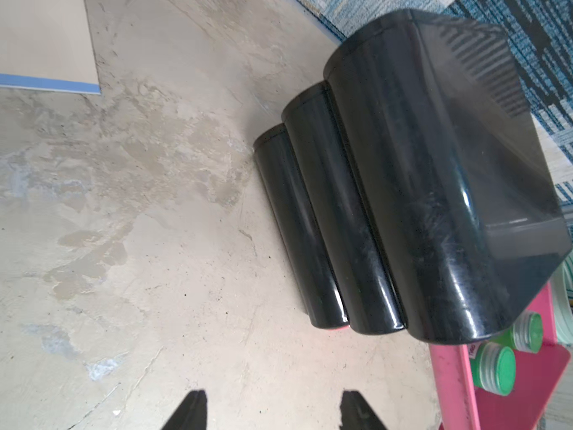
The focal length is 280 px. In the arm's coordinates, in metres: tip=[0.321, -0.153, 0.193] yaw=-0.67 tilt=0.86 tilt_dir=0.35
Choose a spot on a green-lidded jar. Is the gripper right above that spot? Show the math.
Green-lidded jar: at (492, 358)
Where the gripper would land: (171, 351)
Offset right in the picture ≈ 0.200 m
Offset up in the picture ≈ -0.003 m
Picture right, in the arm's axes = (cos(yaw), sin(yaw)) = (cos(-0.67), sin(-0.67)) = (0.784, -0.621)
Picture up, in the arm's axes = (-sin(yaw), cos(yaw)) = (0.621, 0.784)
Move = offset right × picture right + offset up × picture up = 0.200 × (0.784, -0.621) + (-0.003) × (0.621, 0.784) = (0.155, -0.127) m
New position = tip + move = (0.321, -0.153) + (0.155, -0.127) = (0.476, -0.280) m
Length of the move = √(0.155² + (-0.127)²) = 0.200 m
Lined up (within 0.02 m)? 0.200 ≥ 0.02, so no
